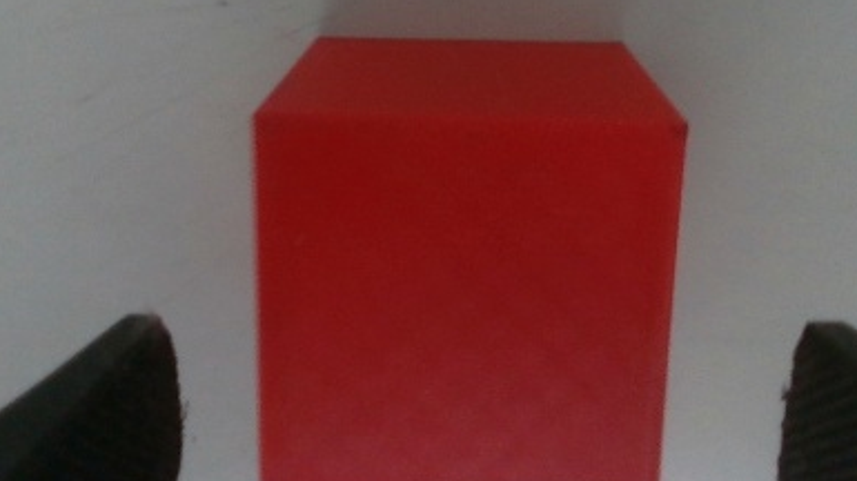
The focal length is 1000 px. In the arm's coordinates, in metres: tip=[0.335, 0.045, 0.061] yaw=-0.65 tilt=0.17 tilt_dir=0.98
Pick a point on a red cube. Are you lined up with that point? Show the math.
Red cube: at (470, 270)
Where the gripper would land: (472, 401)
Offset right in the image ≈ 0.000 m
Offset up in the image ≈ 0.019 m
Image right, in the arm's axes = (cos(yaw), sin(yaw)) = (cos(-0.65), sin(-0.65)) = (0.796, -0.605)
Image up, in the arm's axes = (-sin(yaw), cos(yaw)) = (0.605, 0.796)
Move = offset right × image right + offset up × image up = 0.000 × (0.796, -0.605) + 0.019 × (0.605, 0.796) = (0.011, 0.015) m
Target = tip + move = (0.335, 0.045) + (0.011, 0.015) = (0.346, 0.060) m
Distance to move = √(0.011² + 0.015²) = 0.019 m
Lined up (within 0.02 m)? 0.019 < 0.02, so yes
